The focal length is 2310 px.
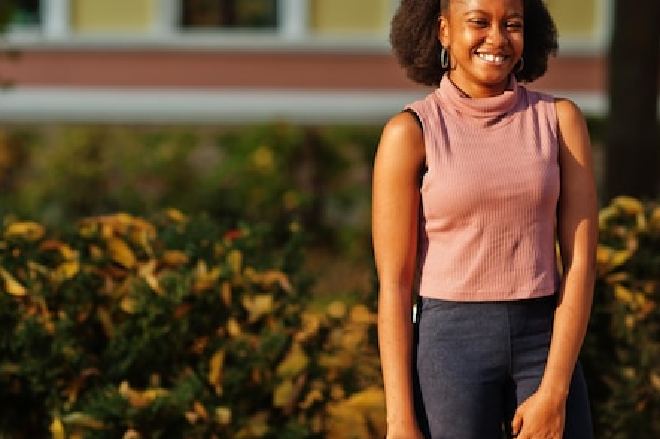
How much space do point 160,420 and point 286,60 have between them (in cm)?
1882

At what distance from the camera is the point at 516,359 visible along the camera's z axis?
501 centimetres

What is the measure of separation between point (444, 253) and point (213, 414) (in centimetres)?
175

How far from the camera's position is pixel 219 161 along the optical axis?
22975 millimetres

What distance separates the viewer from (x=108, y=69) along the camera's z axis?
25203 millimetres

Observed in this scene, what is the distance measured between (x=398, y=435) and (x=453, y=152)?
0.62 meters

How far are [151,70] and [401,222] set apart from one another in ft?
67.0

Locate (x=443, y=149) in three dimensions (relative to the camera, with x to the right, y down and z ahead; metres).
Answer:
(0.24, -0.15, 4.99)

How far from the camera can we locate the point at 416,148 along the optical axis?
5013mm

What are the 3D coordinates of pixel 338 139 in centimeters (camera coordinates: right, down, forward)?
(9, -77, 2216)

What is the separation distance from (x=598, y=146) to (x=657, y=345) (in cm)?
1631

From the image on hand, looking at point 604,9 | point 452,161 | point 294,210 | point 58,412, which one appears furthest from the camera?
point 604,9

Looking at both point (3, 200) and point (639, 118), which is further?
point (3, 200)

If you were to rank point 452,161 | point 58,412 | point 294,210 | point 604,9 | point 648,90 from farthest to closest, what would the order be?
point 604,9, point 294,210, point 648,90, point 58,412, point 452,161

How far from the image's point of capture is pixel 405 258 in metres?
5.06

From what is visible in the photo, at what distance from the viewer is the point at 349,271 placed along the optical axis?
18.5 m

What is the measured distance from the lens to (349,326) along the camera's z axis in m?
7.67

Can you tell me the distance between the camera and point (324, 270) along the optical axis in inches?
306

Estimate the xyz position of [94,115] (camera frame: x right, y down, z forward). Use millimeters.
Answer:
(-2519, -1116, 24725)

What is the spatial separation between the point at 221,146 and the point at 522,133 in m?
17.6

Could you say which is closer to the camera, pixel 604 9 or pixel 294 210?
pixel 294 210

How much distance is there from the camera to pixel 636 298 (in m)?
7.29
